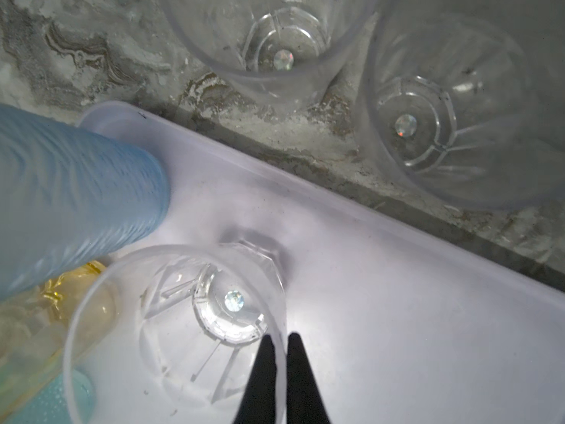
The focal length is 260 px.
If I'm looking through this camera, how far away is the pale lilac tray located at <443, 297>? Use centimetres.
approx. 17.3 centimetres
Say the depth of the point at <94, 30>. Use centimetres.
approx. 18.2 centimetres
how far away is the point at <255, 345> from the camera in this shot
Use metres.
approx. 0.144 metres
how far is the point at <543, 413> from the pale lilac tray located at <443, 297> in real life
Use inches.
approx. 3.8 inches
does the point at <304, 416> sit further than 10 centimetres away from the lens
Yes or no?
no
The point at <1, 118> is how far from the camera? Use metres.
approx. 0.088 metres
